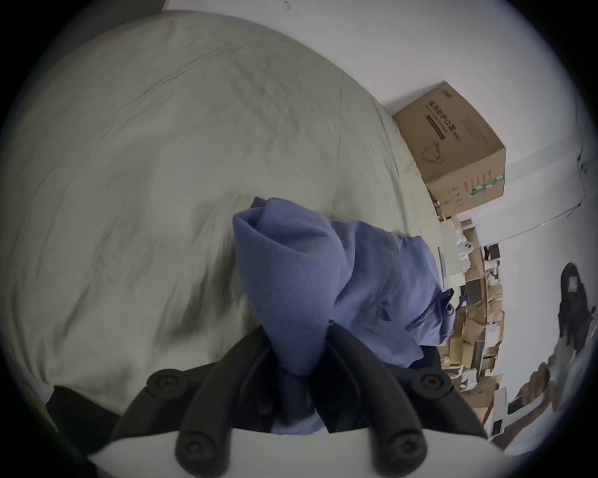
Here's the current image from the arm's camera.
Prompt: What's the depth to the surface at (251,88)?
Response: 178 millimeters

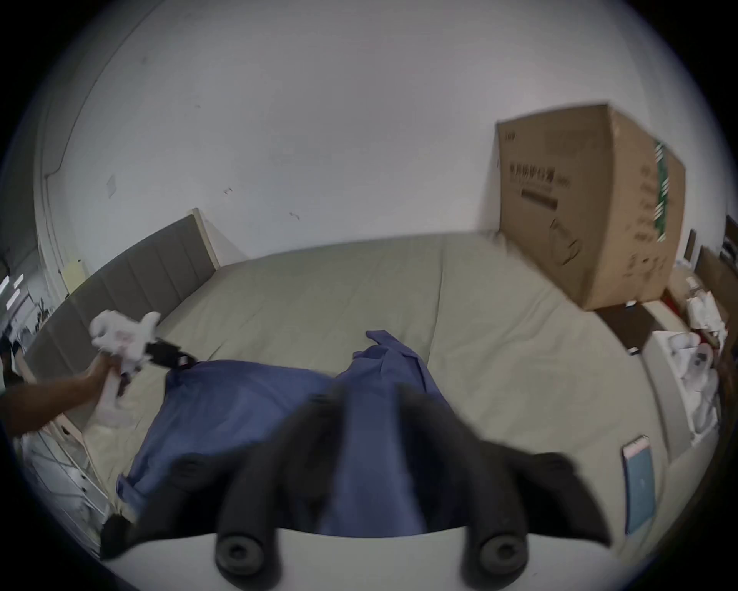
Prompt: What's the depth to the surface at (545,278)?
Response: 508 millimeters

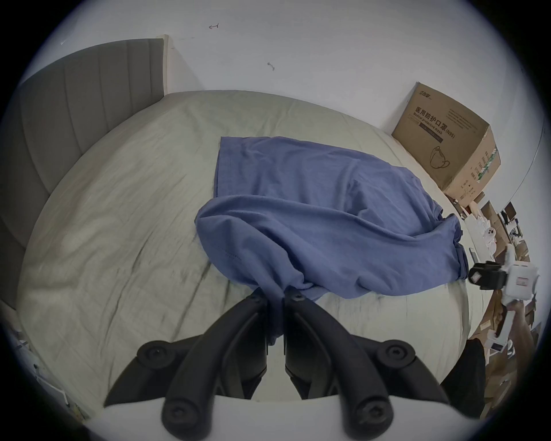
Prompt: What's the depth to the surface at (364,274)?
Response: 176 millimeters

